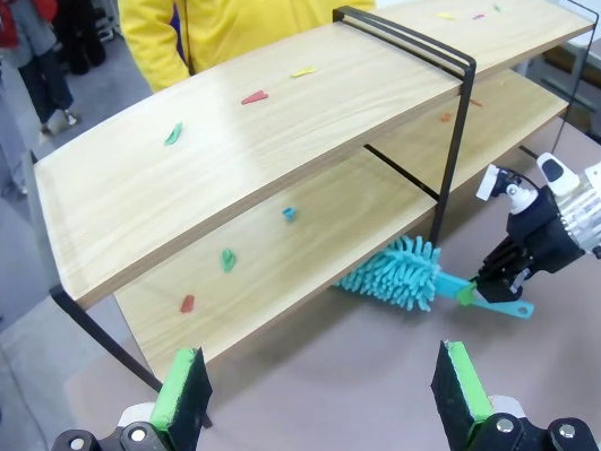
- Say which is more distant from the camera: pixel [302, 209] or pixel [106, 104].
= pixel [106, 104]
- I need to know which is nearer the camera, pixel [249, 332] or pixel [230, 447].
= pixel [249, 332]
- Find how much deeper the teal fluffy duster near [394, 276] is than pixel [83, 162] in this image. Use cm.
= 18.5
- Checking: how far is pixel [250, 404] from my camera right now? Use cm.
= 52.4
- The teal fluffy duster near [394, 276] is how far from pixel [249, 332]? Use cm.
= 21.2
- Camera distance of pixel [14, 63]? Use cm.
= 208.7
